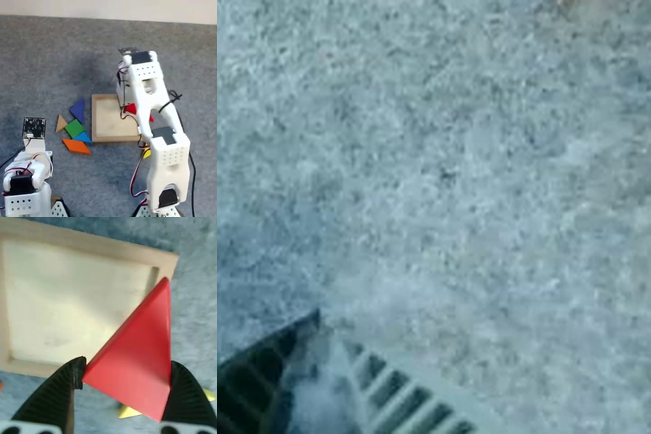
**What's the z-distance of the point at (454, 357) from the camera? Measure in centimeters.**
approximately 13.3 centimeters

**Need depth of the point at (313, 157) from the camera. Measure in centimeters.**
approximately 13.5 centimeters

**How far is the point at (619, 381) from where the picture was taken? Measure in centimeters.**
approximately 13.2 centimeters

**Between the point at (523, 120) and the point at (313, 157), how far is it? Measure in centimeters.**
approximately 2.9 centimeters

